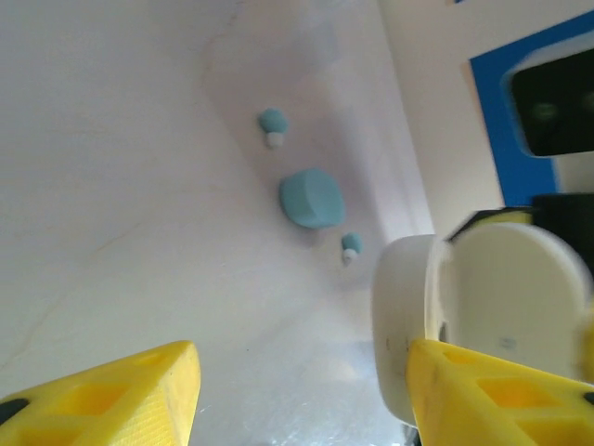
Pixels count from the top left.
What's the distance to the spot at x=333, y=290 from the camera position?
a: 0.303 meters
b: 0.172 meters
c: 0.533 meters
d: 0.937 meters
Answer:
a: 0.303 meters
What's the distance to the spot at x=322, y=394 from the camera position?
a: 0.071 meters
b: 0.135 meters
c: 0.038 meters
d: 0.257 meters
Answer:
d: 0.257 meters
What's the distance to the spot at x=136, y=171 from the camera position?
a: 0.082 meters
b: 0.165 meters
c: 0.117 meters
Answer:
b: 0.165 meters
